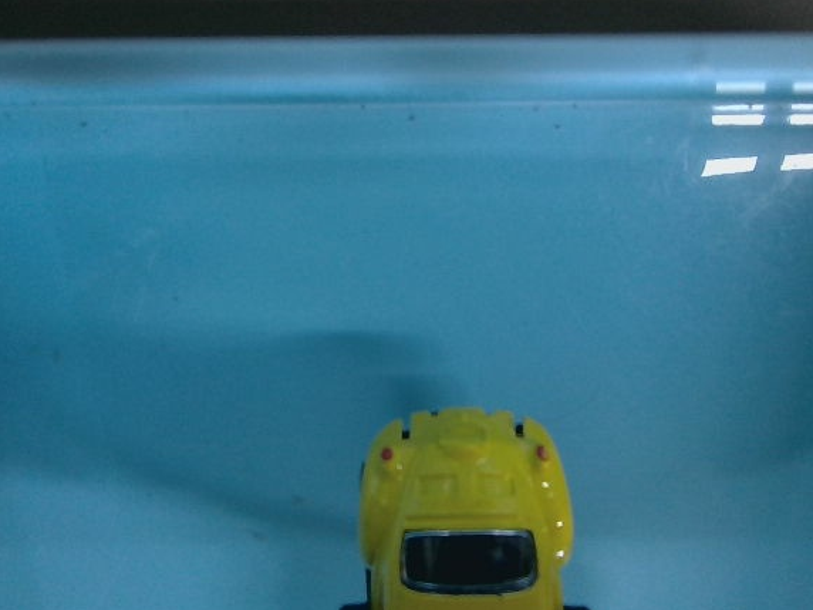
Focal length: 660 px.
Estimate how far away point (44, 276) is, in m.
0.176
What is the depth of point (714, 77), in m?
0.159
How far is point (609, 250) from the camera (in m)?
0.174
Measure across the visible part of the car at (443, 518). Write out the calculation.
Actual size ≈ 4.4 cm
Endpoints: (360, 518), (572, 518)
Size in pixels = 572 - 360 = 212 px
